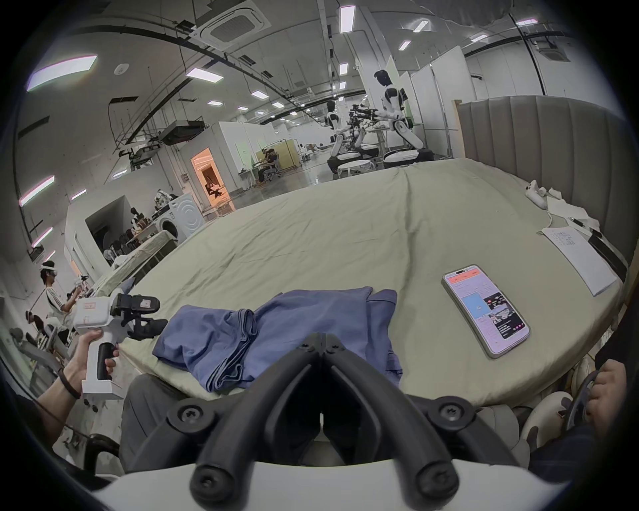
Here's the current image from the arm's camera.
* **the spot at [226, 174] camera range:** 259 inches
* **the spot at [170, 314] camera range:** 15 inches
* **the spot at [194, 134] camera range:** 213 inches
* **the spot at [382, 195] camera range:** 25 inches
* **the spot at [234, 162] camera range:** 249 inches
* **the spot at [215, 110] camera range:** 232 inches
